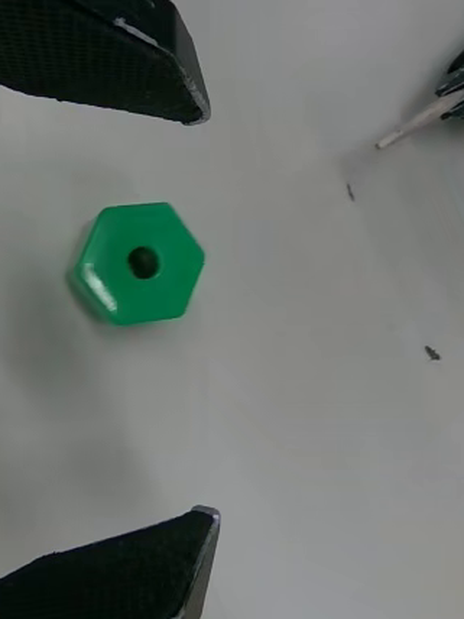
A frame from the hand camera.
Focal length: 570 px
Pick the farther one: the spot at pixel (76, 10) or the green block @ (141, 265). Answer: green block @ (141, 265)
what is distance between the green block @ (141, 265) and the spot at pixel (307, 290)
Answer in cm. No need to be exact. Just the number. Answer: 6
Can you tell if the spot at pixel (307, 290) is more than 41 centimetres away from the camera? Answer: No
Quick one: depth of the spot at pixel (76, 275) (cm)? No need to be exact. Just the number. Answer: 14
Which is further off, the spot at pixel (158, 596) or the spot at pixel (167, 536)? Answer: spot at pixel (167, 536)
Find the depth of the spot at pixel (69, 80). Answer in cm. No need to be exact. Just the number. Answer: 8
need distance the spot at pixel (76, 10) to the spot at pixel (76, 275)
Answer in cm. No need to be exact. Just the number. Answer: 9
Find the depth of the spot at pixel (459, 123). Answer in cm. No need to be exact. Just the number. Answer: 21
